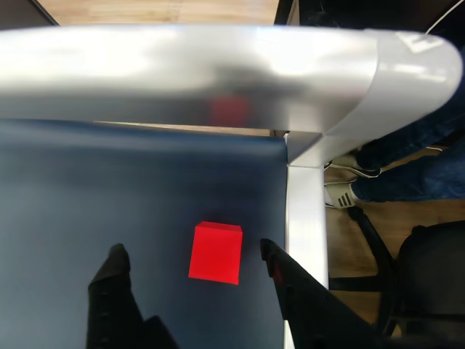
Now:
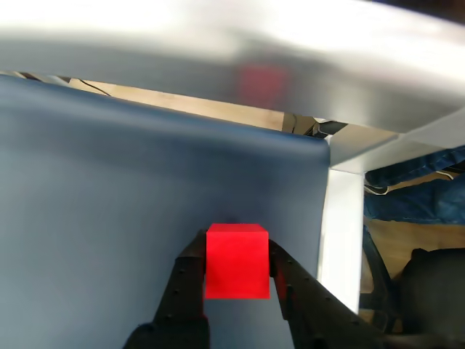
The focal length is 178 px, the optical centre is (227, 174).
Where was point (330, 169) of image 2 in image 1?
[288, 166]
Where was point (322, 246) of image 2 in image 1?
[289, 237]
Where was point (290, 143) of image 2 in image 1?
[250, 146]
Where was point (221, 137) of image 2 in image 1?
[185, 148]
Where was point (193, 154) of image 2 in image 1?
[161, 168]
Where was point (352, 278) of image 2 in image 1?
[320, 265]
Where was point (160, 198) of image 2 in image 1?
[136, 212]
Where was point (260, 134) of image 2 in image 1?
[221, 141]
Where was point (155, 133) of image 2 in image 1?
[124, 153]
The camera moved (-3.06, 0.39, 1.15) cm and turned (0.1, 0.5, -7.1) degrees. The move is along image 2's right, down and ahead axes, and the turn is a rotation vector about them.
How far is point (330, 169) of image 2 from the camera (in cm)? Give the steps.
Same point in image 1: (288, 166)
Lens distortion: small
Without the rotation = (288, 166) rotated by (-0.1, -0.5, 7.1) degrees = (287, 174)
Shift in x = 287 − 330 = -43 px
Pixels from centre = 287 − 227 = 60 px
Depth = (focal length × move right − pixels from centre × move ahead) ÷ shift = (178 × (-3.06) − 60 × 1.15) ÷ (-43) = (-544.68 − 69) ÷ (-43) = -613.68 ÷ (-43) = 14.3 cm
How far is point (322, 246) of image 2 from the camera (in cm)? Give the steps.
Same point in image 1: (289, 237)
Lens distortion: small
Without the rotation = (289, 237) rotated by (-0.1, -0.5, 7.1) degrees = (279, 244)
Shift in x = 279 − 322 = -43 px
Pixels from centre = 279 − 227 = 52 px
Depth = (focal length × move right − pixels from centre × move ahead) ÷ shift = (178 × (-3.06) − 52 × 1.15) ÷ (-43) = (-544.68 − 59.8) ÷ (-43) = -604.48 ÷ (-43) = 14.1 cm
